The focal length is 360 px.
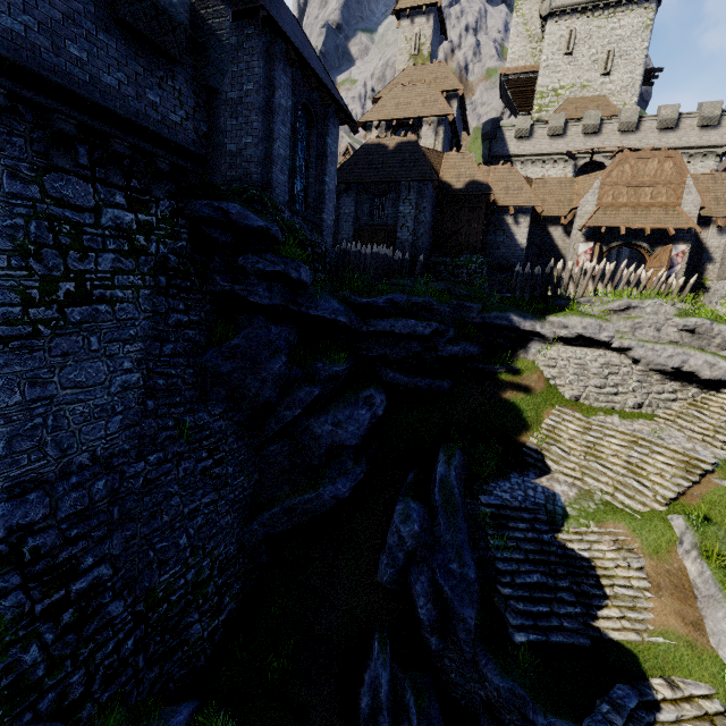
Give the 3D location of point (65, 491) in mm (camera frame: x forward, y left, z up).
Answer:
(7281, 5973, -2583)

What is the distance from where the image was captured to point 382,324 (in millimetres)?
14234

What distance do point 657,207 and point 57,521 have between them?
31.2 m

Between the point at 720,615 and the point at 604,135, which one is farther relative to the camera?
the point at 604,135

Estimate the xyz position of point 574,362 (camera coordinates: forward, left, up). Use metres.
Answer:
(17.41, -10.14, 0.03)

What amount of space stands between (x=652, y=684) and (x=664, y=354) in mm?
12702

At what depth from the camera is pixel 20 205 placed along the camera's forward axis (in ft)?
20.3

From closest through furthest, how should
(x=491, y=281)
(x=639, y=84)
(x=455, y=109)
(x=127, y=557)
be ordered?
(x=127, y=557), (x=491, y=281), (x=455, y=109), (x=639, y=84)

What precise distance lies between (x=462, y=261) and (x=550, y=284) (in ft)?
18.3

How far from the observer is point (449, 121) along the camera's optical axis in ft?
87.7

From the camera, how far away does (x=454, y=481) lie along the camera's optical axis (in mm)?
12094

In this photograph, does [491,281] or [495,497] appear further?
[491,281]

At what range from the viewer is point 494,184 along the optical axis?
84.6 feet

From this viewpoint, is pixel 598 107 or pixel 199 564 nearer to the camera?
pixel 199 564

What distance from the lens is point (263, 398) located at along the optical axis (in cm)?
1163

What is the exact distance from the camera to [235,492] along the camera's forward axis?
457 inches

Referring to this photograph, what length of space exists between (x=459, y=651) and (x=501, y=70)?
181ft

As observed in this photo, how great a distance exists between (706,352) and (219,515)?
20632 mm

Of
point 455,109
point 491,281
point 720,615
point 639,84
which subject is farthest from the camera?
point 639,84

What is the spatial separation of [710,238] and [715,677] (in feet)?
85.4

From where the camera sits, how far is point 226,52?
8789 mm

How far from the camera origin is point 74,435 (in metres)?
7.52

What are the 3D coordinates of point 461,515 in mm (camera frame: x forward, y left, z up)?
(11547, -3121, -4853)
